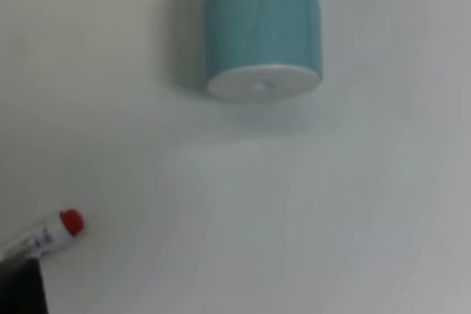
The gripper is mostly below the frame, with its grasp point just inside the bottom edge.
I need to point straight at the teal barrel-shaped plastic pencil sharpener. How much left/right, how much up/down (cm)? 1.9 cm left, then 0.8 cm up
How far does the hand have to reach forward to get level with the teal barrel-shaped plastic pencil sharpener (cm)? 21.7 cm
